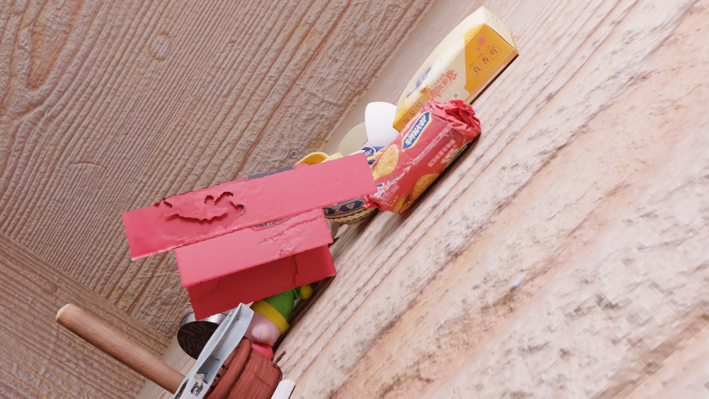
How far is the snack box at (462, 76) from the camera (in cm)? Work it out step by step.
Edge pixels: (502, 23), (396, 129)
Actual size: about 22.9 cm
Size in the image = sqrt((502 - 396)^2 + (129 - 23)^2) = 150 px
Focal length: about 510 px
Distance from the camera = focal length * actual size / size in the image = 510 * 22.9 / 150 = 77.9 cm
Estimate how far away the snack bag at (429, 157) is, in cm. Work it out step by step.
Edge pixels: (466, 103), (365, 208)
Actual size: about 18.0 cm
Size in the image = sqrt((466 - 365)^2 + (208 - 103)^2) = 146 px
Distance from the camera = focal length * actual size / size in the image = 510 * 18.0 / 146 = 62.9 cm
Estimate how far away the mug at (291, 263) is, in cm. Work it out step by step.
Edge pixels: (252, 271), (322, 271)
Actual size: about 12.5 cm
Size in the image = 322 - 252 = 70 px
Distance from the camera = focal length * actual size / size in the image = 510 * 12.5 / 70 = 91.1 cm
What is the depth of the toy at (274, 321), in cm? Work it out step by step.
Edge pixels: (308, 284), (264, 356)
Actual size: about 13.1 cm
Size in the image = sqrt((308 - 264)^2 + (356 - 284)^2) = 84 px
Distance from the camera = focal length * actual size / size in the image = 510 * 13.1 / 84 = 79.5 cm
